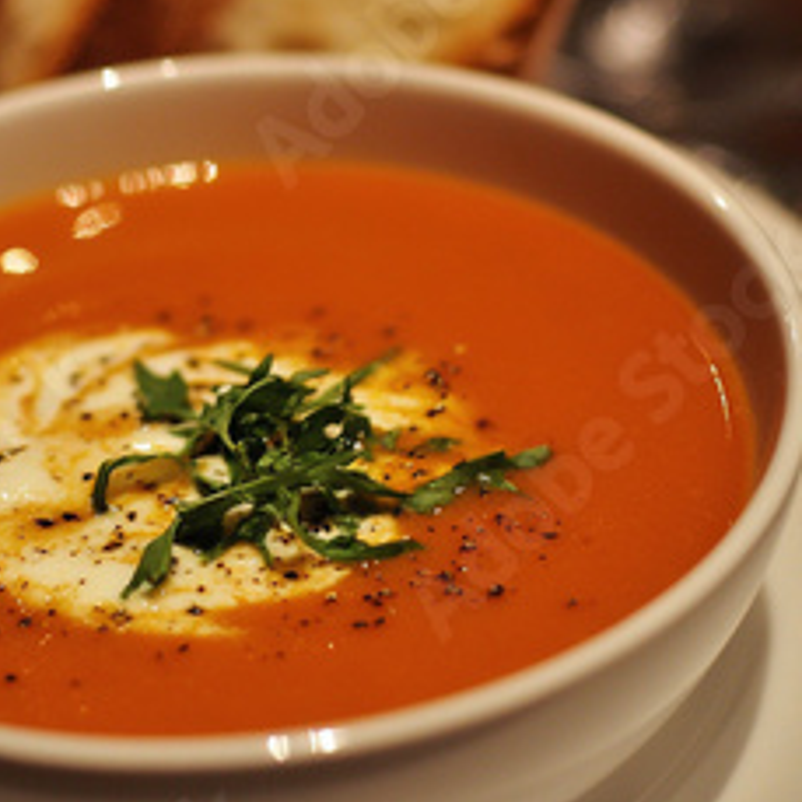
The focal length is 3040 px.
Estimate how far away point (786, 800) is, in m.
0.360
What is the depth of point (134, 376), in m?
0.419
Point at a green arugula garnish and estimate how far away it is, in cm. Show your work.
Position in the image: (281, 467)
Edge pixels: (103, 464), (544, 460)
Apparent size = √((544 − 103)² + (464 − 460)²) = 441 px
Actual size ≈ 5.7 cm
Depth = focal length × actual size ÷ apparent size = 3040 × 5.7 ÷ 441 = 39.3 cm
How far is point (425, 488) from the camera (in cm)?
39.2
